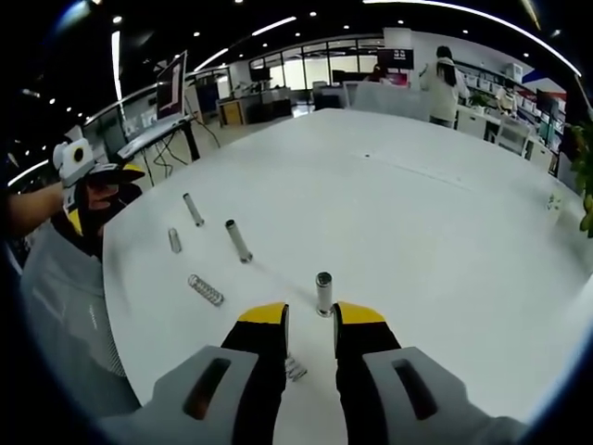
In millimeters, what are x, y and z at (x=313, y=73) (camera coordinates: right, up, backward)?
(229, 3830, -4159)

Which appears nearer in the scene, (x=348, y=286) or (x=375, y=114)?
(x=348, y=286)

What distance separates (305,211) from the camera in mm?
288

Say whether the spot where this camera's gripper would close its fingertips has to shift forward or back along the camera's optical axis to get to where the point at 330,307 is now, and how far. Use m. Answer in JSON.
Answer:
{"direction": "forward", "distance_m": 0.034}

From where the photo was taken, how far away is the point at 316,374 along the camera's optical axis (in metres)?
0.121

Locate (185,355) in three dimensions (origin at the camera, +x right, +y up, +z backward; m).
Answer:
(-0.118, -0.136, -0.131)

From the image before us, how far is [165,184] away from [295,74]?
5.417 meters

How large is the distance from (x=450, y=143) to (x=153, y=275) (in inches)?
33.91

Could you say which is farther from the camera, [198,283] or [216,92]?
[216,92]

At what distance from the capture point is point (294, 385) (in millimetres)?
115

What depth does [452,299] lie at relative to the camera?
0.483 ft

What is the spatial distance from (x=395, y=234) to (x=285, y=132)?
0.582 metres

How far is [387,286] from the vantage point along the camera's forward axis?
17.8cm

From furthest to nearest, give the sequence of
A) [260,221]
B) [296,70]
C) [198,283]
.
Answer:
[296,70] → [260,221] → [198,283]

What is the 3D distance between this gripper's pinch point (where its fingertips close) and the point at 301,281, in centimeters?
7.1

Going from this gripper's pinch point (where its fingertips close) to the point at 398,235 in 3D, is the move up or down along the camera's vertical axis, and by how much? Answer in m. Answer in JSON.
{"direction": "up", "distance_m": 0.040}

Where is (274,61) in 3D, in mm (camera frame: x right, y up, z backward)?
(-871, 4514, -4264)

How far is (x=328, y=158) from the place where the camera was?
16.86 inches

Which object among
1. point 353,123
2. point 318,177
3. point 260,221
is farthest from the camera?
point 353,123

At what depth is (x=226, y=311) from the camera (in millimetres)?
174

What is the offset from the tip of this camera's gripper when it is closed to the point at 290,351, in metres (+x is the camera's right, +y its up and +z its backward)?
(-0.016, -0.052, -0.014)

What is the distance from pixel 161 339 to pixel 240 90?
5.635 meters

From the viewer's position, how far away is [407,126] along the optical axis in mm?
657

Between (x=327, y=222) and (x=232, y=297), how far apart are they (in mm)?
153

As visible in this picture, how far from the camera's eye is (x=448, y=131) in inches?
25.49

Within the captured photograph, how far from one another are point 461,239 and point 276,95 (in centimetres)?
528.2

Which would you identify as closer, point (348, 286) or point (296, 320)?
point (296, 320)
